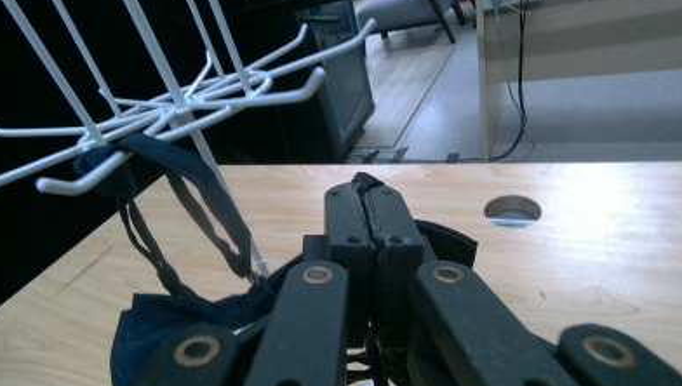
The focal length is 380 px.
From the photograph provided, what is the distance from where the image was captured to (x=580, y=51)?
1.217m

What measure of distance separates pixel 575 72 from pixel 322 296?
1.481 m

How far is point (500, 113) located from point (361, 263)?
1.809 meters

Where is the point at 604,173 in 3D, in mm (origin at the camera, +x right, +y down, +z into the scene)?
(257, -20, 375)

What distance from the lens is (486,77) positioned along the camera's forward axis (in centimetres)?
137.2

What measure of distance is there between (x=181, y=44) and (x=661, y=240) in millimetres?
1339

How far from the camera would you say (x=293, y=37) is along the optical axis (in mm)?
1339

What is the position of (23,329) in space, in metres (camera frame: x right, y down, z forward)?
(-0.345, 0.148, 0.396)

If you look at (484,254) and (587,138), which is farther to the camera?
(587,138)

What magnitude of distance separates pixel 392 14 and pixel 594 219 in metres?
2.790

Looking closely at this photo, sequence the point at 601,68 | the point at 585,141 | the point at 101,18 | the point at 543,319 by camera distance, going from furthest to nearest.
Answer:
the point at 585,141 > the point at 601,68 > the point at 101,18 > the point at 543,319

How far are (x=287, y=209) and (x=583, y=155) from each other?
1396 millimetres

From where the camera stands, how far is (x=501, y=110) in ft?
5.651

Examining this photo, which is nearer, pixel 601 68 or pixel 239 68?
pixel 239 68

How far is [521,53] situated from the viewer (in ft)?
4.134

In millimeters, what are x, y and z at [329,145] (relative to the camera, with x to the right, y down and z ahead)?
(-51, -208, 1647)

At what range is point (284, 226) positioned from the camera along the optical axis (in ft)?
1.408

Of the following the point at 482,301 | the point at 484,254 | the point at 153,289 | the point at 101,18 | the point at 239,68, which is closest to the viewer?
the point at 482,301

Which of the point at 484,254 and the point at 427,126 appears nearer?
the point at 484,254

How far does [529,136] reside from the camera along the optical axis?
164.4 cm

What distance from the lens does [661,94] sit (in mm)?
1649

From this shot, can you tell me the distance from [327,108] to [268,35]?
1.344ft

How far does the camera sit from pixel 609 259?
0.294m
